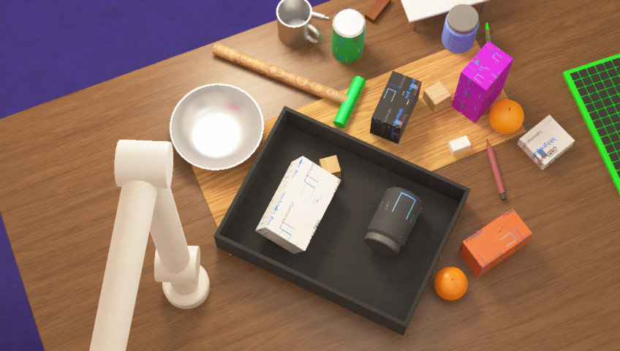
[INFO] the can at <348, 35> camera depth: 219 cm.
[INFO] the spot at pixel <47, 125> camera depth: 225 cm.
[INFO] the jar at <460, 28> camera depth: 221 cm.
[INFO] the mug at <296, 23> camera depth: 233 cm.
[INFO] the box at <495, 242> camera depth: 209 cm.
